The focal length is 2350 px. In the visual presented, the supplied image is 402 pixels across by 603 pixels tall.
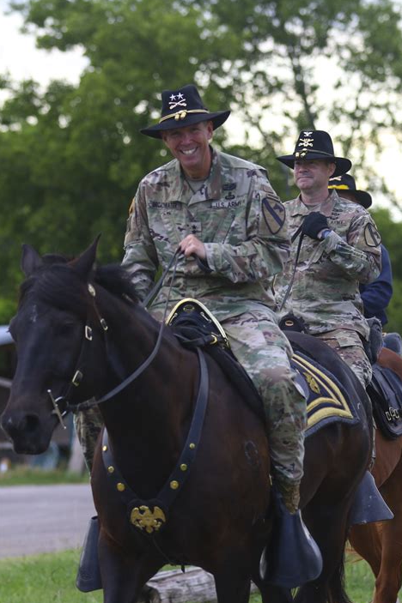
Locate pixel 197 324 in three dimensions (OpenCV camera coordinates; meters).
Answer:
(-0.02, 0.12, 12.22)

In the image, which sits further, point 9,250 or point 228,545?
point 9,250

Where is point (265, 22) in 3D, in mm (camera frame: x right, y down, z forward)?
(1879, -8090, 68190)

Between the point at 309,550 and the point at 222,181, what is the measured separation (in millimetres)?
2049

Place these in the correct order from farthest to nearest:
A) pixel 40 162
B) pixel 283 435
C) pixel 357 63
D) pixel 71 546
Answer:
pixel 357 63 > pixel 40 162 > pixel 71 546 > pixel 283 435

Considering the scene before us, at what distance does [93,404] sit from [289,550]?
1.91m

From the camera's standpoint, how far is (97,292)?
10484 mm

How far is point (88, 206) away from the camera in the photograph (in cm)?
5691

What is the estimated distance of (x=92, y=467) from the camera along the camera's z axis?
11.9 metres

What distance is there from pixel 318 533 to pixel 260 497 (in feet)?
9.12

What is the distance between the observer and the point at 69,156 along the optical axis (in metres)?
55.8

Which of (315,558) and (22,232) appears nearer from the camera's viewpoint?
(315,558)

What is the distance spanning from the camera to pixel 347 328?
1603 cm

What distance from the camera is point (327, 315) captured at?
1616 cm

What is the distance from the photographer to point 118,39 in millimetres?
57471

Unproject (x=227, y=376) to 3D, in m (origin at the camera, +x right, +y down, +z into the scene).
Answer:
(0.13, 0.38, 11.97)

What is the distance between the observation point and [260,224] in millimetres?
12524

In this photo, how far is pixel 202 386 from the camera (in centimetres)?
1147

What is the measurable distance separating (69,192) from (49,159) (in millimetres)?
1305

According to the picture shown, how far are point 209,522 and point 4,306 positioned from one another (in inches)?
2616

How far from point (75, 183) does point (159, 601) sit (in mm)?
40268

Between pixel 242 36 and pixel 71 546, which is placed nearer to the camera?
pixel 71 546

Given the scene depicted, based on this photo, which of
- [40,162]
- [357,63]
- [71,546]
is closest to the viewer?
[71,546]
